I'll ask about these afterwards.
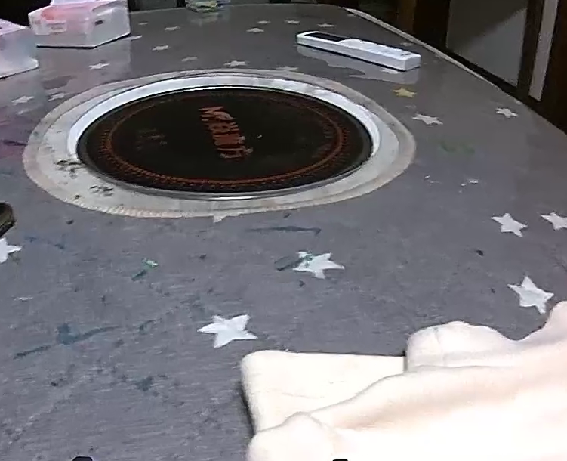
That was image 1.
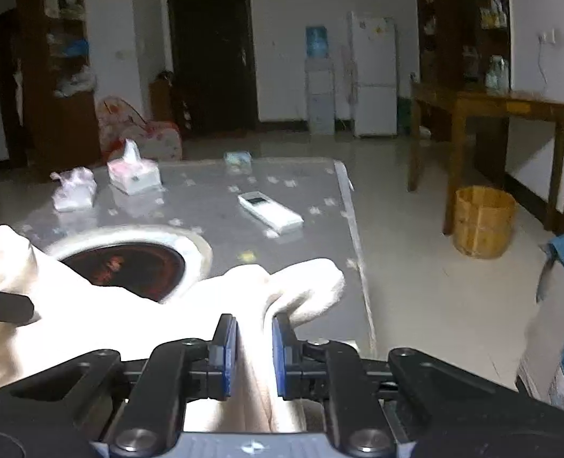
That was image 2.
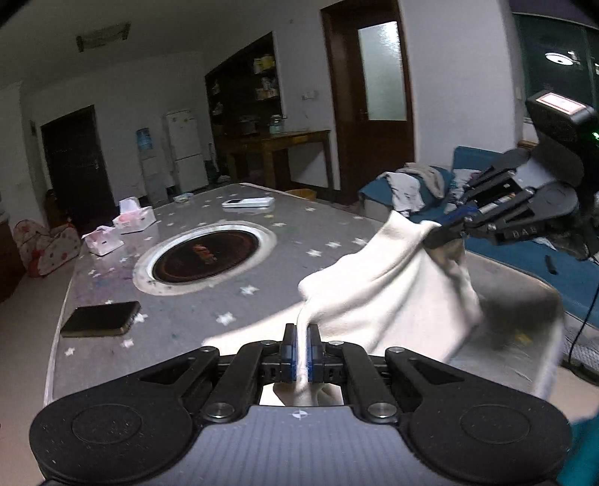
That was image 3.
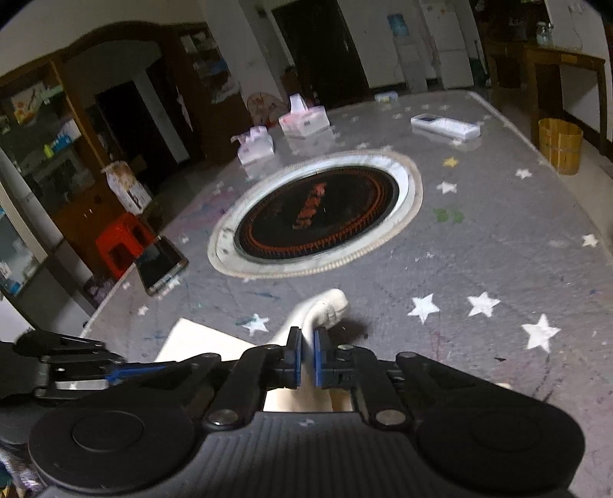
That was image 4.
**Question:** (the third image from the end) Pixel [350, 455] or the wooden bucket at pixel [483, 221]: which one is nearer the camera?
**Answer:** pixel [350, 455]

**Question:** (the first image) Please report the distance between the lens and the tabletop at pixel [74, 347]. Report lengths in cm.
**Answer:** 23.6

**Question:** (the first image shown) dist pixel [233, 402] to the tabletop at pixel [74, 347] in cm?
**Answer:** 7.9

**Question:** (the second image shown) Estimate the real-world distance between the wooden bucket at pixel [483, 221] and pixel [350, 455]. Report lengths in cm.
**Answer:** 197.7

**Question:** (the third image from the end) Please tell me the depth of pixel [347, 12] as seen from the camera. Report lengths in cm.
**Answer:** 421.0

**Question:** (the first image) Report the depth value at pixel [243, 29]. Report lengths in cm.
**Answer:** 78.9

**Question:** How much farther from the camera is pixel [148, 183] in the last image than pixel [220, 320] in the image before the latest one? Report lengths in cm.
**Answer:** 353.6

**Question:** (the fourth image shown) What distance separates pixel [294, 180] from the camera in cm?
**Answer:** 47.9

